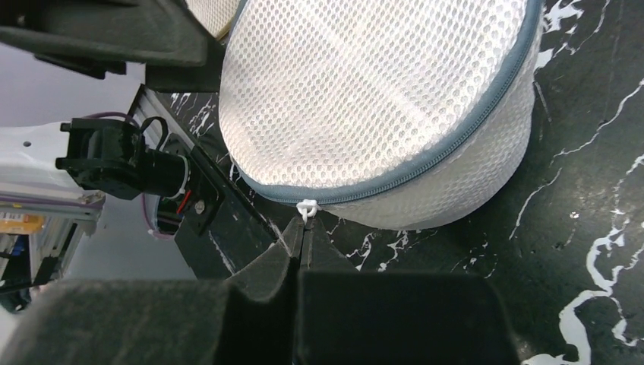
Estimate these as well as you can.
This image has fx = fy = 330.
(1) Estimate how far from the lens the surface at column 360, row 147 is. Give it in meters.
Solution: About 0.136 meters from the camera.
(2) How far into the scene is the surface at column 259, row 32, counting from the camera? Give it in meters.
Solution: 0.174 meters.
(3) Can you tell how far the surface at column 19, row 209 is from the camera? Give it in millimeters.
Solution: The depth is 622 millimeters.
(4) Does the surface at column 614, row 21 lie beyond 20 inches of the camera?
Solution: no
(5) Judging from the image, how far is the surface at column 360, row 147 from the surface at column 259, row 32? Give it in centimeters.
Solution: Roughly 9.0 centimeters in a straight line.
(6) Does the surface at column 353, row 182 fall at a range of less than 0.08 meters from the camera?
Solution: no
